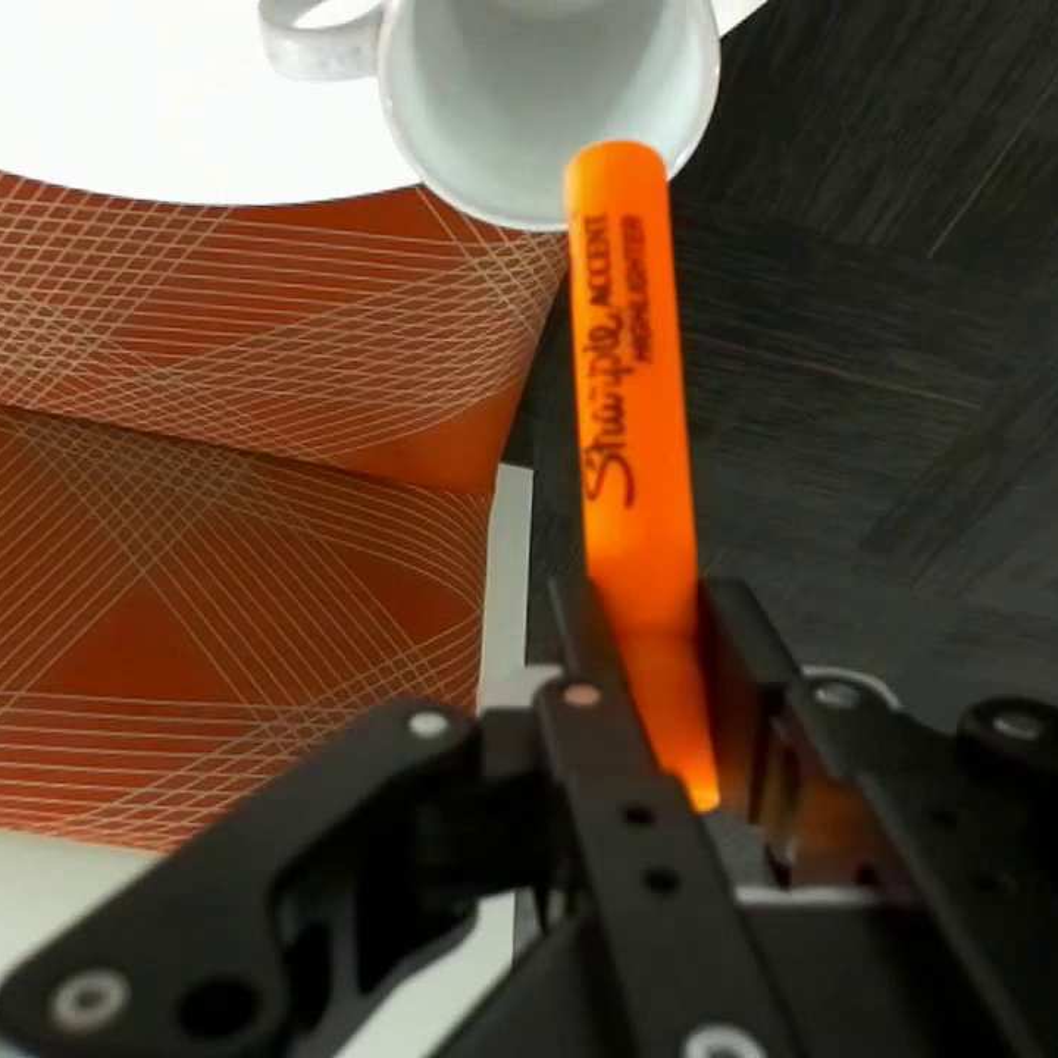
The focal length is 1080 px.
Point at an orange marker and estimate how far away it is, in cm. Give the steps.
Pixel: (632, 409)
Edge pixels: (582, 482), (690, 472)
Size in the image = √((690 - 582)² + (482 - 472)²) = 108 px
Physical size ≈ 1.7 cm
Depth = focal length × physical size / size in the image = 1080 × 1.7 / 108 = 17.0 cm
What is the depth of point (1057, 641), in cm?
189.0
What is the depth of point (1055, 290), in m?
1.34
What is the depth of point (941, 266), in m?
1.32
